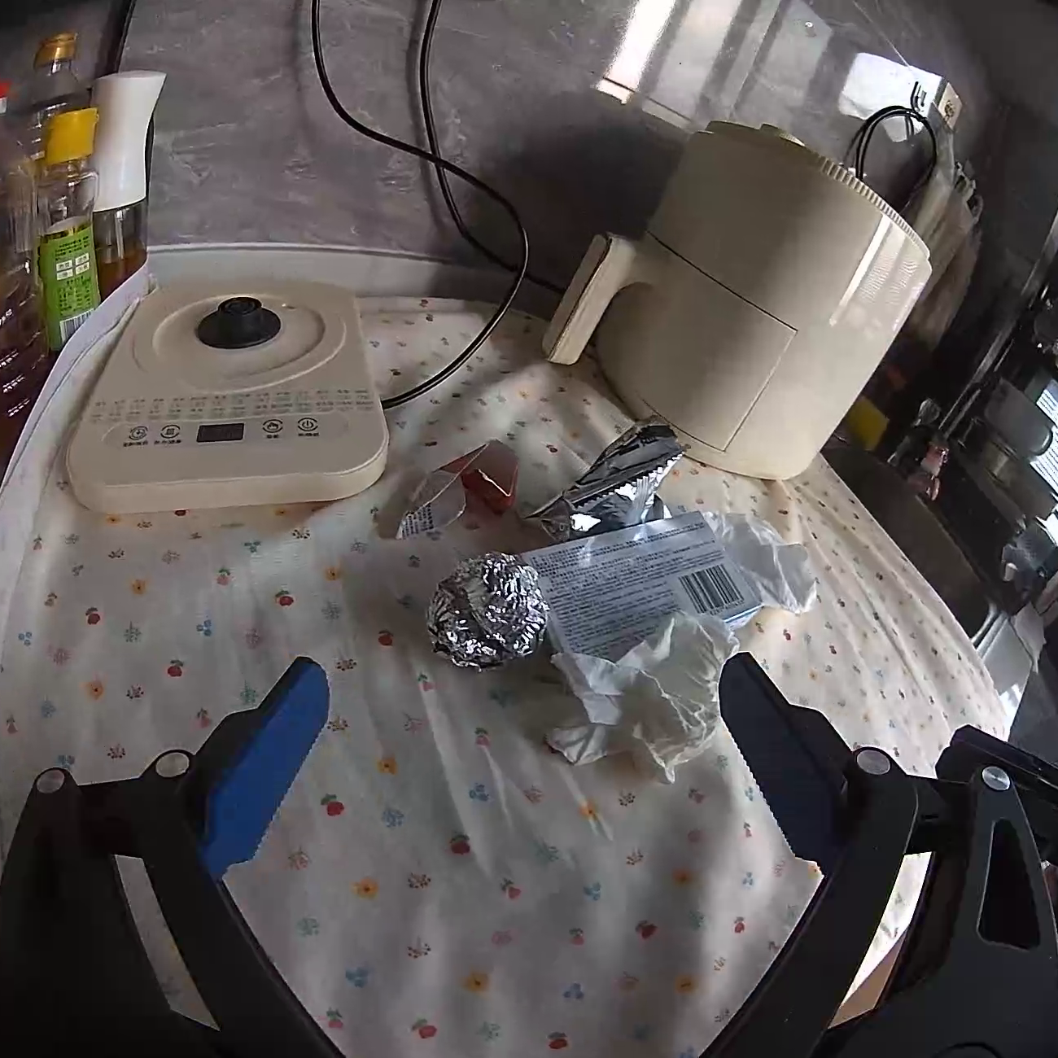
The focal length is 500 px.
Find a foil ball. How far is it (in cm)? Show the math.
Pixel: (490, 611)
Edge pixels: (427, 629), (541, 593)
Apparent span = √((541 − 427)² + (629 − 593)²) = 120 px
Real span ≈ 4.6 cm
Depth = focal length × real span ÷ apparent span = 500 × 4.6 ÷ 120 = 19.2 cm
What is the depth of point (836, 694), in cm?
24.9
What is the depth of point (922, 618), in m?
0.330
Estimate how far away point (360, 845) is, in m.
0.135
